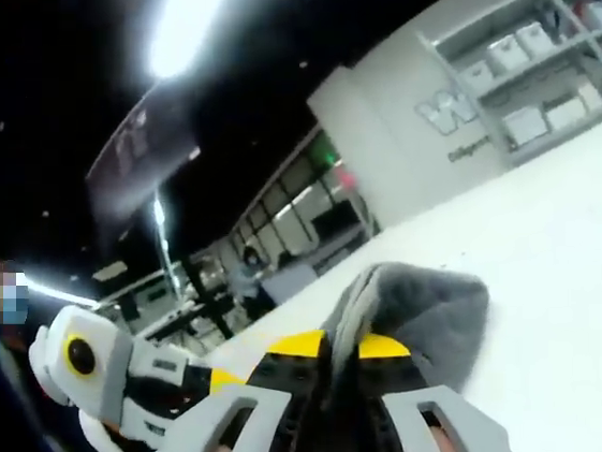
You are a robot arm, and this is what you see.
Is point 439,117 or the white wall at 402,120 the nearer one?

point 439,117

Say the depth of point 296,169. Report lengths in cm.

approx. 424.6cm

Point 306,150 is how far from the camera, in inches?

approx. 156.2in

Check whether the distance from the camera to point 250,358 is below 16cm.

no

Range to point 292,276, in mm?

approx. 2286mm

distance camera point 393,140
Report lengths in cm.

approx. 223.6cm

